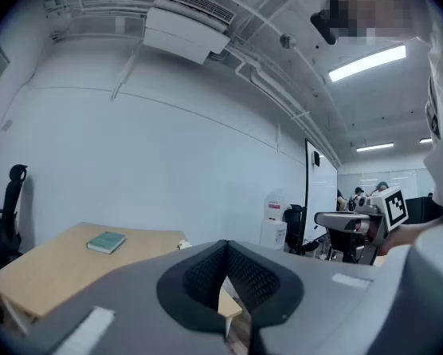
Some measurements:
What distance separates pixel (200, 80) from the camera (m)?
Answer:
1.453
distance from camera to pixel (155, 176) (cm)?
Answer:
112.1
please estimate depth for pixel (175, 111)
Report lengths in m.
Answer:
1.266
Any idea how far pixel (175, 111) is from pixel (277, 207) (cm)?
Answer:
188.2
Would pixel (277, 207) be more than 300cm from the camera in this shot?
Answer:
no
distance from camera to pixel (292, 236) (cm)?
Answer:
180.9
